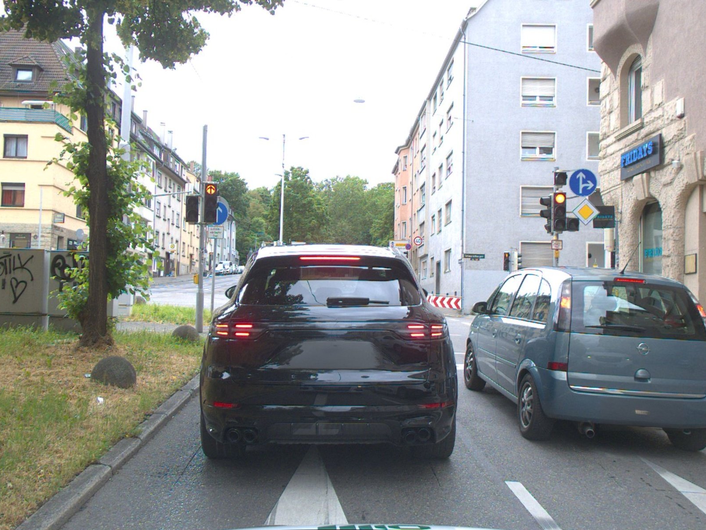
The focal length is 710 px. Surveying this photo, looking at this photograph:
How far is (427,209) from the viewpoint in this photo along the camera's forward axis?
50582mm

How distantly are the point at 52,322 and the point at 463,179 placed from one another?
2770cm

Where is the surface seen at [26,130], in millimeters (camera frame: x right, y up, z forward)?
(-21284, 8377, 45967)

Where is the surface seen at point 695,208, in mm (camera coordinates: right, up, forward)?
(6664, 1049, 14006)

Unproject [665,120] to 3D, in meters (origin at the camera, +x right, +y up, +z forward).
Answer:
(6.45, 2.85, 14.85)

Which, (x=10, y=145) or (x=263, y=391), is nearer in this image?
(x=263, y=391)

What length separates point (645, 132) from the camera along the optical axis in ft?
51.7

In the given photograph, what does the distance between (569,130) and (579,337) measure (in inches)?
1281

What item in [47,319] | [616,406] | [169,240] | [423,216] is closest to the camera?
[616,406]

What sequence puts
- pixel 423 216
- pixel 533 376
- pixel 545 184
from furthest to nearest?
pixel 423 216
pixel 545 184
pixel 533 376

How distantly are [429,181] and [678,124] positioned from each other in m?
36.5

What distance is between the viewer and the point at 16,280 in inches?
479

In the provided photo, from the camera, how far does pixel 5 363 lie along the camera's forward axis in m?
8.56

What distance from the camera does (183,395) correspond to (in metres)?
7.80

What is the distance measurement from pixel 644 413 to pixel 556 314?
1.08 meters

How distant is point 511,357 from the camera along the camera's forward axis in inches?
288

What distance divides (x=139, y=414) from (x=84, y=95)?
4808 mm

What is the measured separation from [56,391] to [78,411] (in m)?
0.86

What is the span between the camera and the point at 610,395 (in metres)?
6.15

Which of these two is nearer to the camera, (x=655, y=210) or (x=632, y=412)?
(x=632, y=412)

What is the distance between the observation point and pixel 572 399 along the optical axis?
6.21m

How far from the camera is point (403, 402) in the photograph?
16.2ft

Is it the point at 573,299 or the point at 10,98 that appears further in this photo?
the point at 10,98
